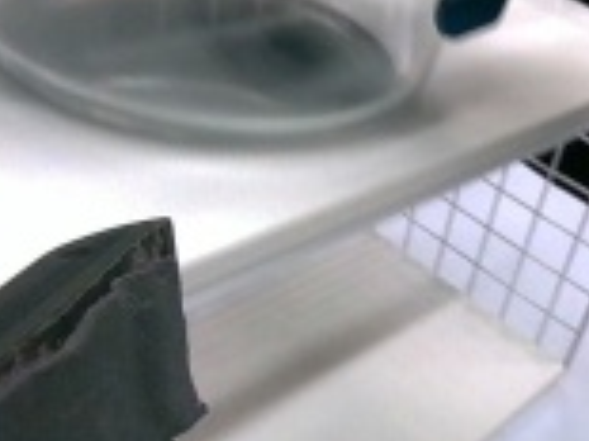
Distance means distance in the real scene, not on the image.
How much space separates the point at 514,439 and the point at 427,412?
51mm

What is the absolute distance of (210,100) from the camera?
0.21 meters

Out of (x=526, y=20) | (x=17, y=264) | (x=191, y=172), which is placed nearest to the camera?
(x=17, y=264)

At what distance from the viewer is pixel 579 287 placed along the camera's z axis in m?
0.48

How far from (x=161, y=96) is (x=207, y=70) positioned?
0.01 metres

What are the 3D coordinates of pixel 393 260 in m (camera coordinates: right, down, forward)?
(0.059, 0.024, 0.490)

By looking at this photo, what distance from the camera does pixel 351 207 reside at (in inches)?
7.85

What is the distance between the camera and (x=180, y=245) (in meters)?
0.17

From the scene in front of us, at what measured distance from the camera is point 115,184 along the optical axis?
190 millimetres

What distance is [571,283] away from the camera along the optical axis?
1.650ft

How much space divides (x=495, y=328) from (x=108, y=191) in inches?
12.19

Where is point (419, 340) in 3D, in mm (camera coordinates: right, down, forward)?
(67, 64, 436)

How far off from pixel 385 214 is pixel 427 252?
313mm

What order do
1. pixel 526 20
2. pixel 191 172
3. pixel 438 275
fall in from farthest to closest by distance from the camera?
1. pixel 438 275
2. pixel 526 20
3. pixel 191 172

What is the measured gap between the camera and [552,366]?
43.1 cm

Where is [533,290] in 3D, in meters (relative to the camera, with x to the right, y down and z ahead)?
(0.150, 0.044, 0.502)

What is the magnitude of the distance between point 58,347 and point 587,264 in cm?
51.2

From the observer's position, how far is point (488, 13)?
0.644 feet

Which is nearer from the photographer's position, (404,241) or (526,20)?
(526,20)

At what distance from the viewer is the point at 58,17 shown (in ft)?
0.69

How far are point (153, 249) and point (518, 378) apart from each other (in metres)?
0.37

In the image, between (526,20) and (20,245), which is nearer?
(20,245)

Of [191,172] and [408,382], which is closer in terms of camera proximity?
[191,172]
